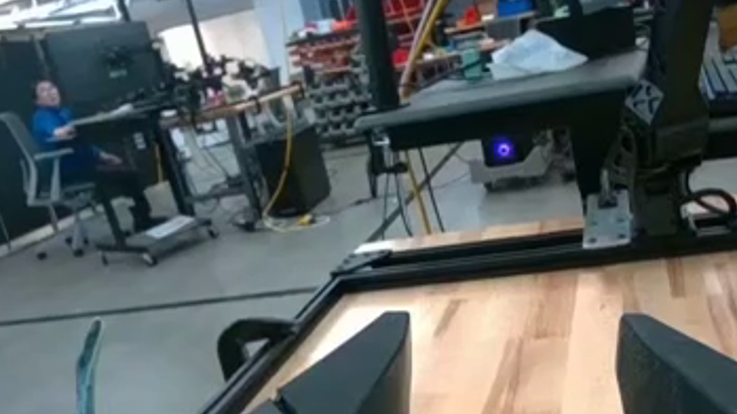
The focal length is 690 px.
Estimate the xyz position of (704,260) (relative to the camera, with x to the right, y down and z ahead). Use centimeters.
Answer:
(32.3, 5.2, 62.1)

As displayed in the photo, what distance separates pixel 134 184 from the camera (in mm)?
4328

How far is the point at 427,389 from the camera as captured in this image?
0.526 meters

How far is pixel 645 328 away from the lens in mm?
93

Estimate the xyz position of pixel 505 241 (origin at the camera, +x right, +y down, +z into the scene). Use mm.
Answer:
(157, 40, 764)

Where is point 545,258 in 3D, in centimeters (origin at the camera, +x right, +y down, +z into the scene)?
(18.5, 5.4, 69.5)

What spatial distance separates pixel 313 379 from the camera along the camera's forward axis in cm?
8.0

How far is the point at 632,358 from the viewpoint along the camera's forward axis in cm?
9.2

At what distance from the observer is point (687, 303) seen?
0.548m

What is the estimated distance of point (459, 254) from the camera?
30.44 inches

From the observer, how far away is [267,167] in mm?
4142

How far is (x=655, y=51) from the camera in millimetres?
579
